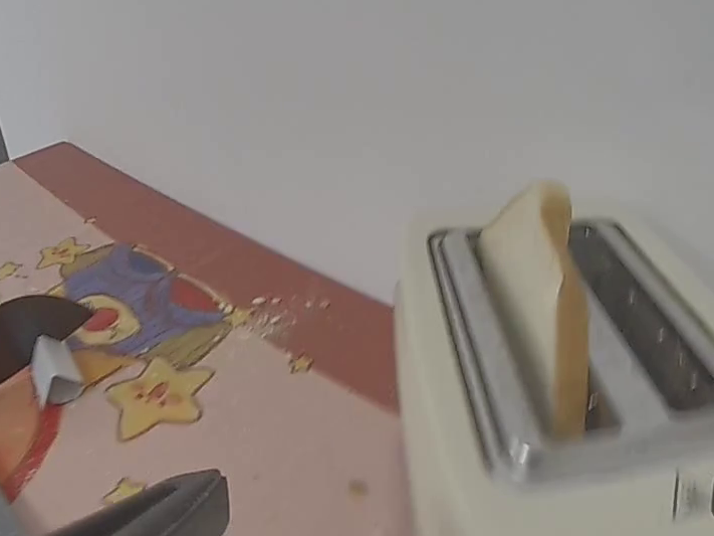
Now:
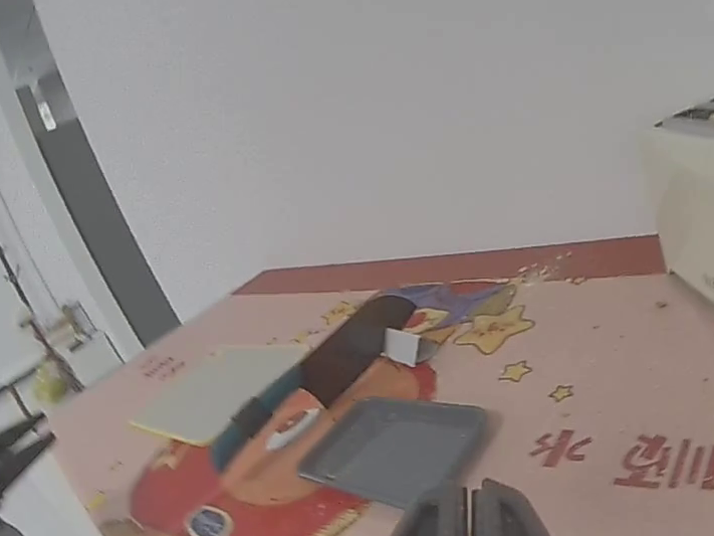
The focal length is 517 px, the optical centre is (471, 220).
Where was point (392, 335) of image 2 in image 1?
[42, 347]
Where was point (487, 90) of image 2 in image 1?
[282, 34]
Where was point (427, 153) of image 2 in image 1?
[208, 87]
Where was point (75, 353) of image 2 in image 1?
out of view
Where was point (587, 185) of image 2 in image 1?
[374, 225]
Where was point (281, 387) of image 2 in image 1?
out of view
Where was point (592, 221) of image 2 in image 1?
[370, 272]
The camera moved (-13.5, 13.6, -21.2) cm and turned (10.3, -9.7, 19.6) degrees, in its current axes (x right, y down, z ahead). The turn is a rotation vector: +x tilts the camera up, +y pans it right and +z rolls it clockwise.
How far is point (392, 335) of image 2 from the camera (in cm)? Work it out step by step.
Same point in image 1: (42, 347)
Lens distortion: too large to triangulate
Depth ≈ 56.3 cm
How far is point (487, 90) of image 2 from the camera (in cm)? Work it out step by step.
Same point in image 1: (282, 34)
Lens distortion: too large to triangulate
Depth ≈ 64.8 cm
